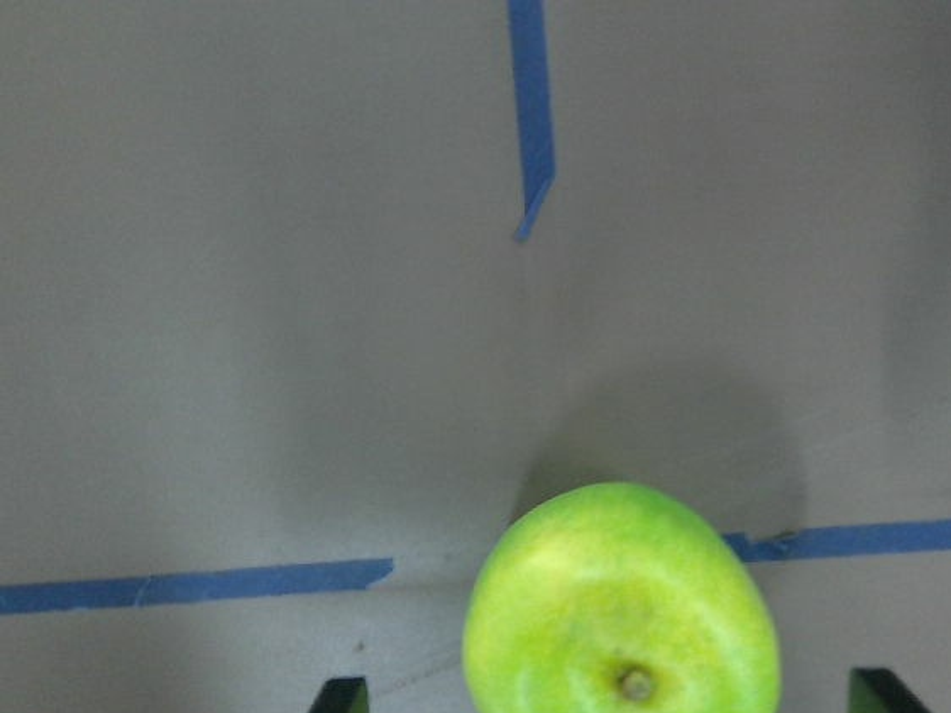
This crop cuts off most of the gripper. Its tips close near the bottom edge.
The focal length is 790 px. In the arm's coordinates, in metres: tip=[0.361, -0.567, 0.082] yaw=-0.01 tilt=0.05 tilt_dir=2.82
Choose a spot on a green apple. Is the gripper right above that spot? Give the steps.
Green apple: pixel (621, 644)
Where the gripper would land: (599, 633)
Error right in the image ≈ 0.005 m
Error up in the image ≈ -0.003 m
Image right, in the arm's axes = (cos(yaw), sin(yaw)) = (cos(-0.01), sin(-0.01)) = (1.000, -0.010)
Image up, in the arm's axes = (-sin(yaw), cos(yaw)) = (0.010, 1.000)
Move = error right * image right + error up * image up = 0.005 * (1.000, -0.010) + (-0.003) * (0.010, 1.000) = (0.005, -0.003) m
New position = tip + move = (0.361, -0.567) + (0.005, -0.003) = (0.366, -0.570) m
Distance to move = sqrt(0.005^2 + (-0.003)^2) = 0.006 m
Lined up (within 0.02 m)? 0.006 < 0.02, so yes
